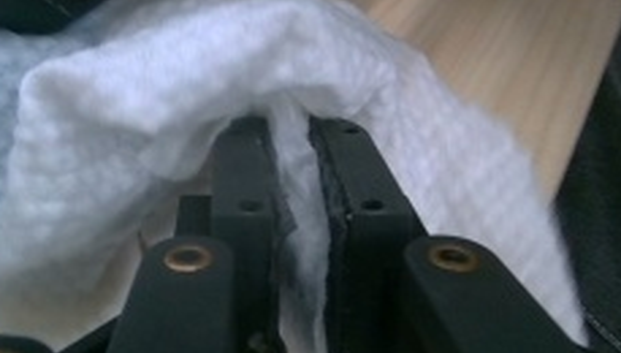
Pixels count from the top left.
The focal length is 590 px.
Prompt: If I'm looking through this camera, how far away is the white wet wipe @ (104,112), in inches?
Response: 3.0 in

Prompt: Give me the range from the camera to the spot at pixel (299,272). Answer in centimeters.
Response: 7.9 cm

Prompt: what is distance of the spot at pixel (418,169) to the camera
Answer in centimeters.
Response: 9.3 cm

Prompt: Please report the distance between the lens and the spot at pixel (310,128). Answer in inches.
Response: 3.4 in

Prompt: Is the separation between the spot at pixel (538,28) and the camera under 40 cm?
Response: yes

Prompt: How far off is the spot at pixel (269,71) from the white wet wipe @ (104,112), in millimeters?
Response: 23 mm

